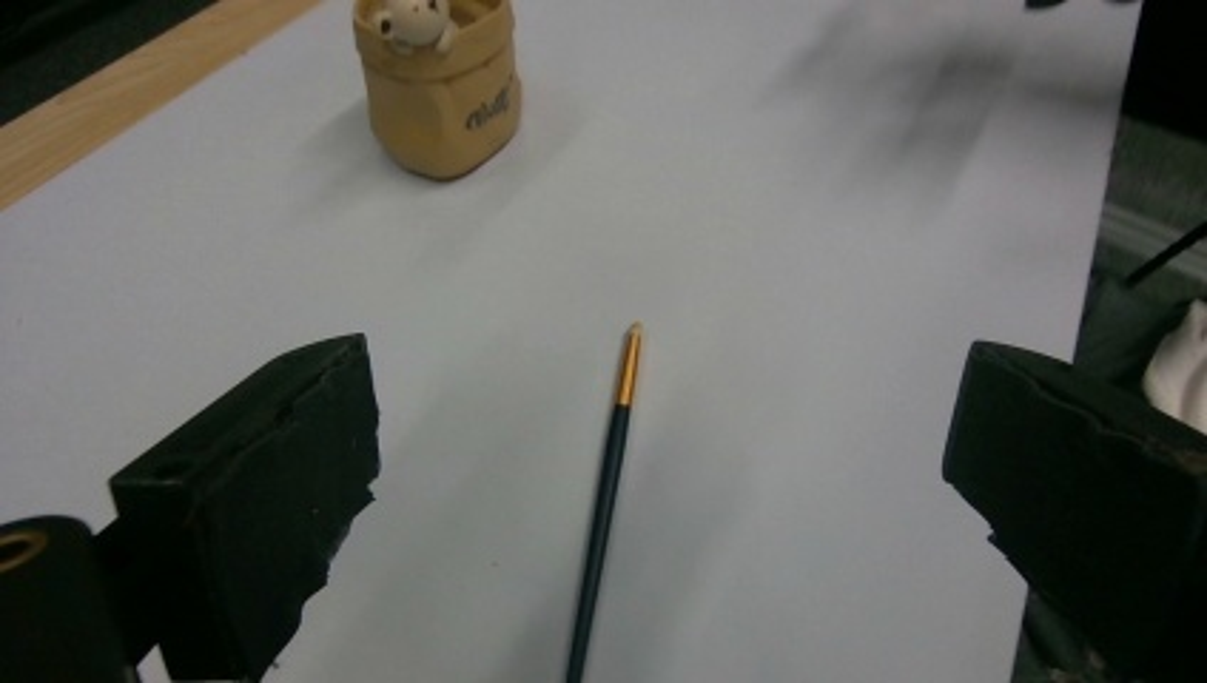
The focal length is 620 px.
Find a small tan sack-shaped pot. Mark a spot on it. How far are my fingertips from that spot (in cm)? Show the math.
Where the fingertips would meet: pixel (659, 377), depth ≈ 11.2 cm
Small tan sack-shaped pot: pixel (442, 86), depth ≈ 29.0 cm
Ahead = object depth − fingertip depth = 29.0 − 11.2 = 17.8 cm
Right of the fingertips ≈ -8.5 cm
Down from the fingertips ≈ -12.6 cm
Distance = √(ahead² + right² + down²) = √(17.8² + (-8.5)² + (-12.6)²) = 23.4 cm
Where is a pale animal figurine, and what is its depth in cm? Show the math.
Location: (417, 29)
Edges: (377, 27), (456, 27)
Span in the image = 456 − 377 = 79 px
Actual span ≈ 3.4 cm
Depth = focal length × actual span ÷ span in the image = 620 × 3.4 ÷ 79 = 26.7 cm
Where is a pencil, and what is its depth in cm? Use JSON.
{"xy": [627, 382], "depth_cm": 26.4}
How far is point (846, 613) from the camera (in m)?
0.22
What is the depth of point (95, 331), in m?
0.28
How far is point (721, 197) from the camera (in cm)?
33.3
